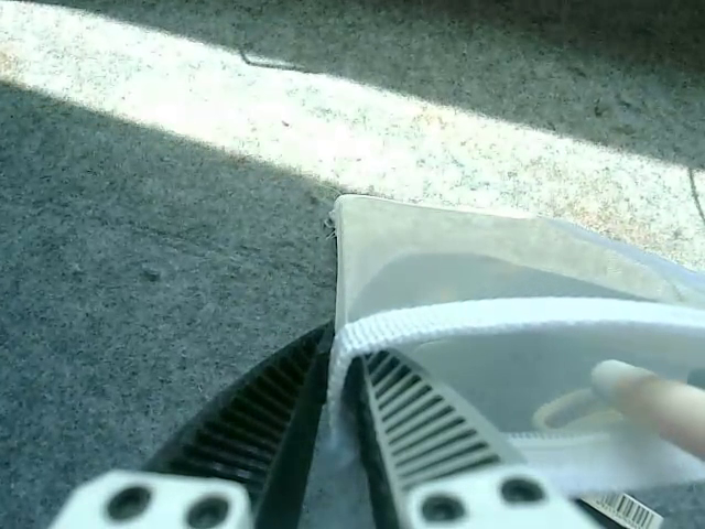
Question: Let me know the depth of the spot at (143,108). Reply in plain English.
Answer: The spot at (143,108) sits about 32.0 cm away.

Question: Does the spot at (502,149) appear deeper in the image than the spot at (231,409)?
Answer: yes

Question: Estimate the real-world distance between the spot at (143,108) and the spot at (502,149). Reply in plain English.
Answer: About 23.2 cm, straight-line.

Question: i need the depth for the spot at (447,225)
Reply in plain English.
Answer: Somewhere near 29.8 cm.

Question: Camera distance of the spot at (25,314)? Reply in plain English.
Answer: The depth is 28.6 cm.

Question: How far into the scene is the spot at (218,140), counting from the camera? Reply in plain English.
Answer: Around 31.7 cm.

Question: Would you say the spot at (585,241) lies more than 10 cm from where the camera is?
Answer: yes

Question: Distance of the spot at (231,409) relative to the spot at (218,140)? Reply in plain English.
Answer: Just about 24.9 cm.

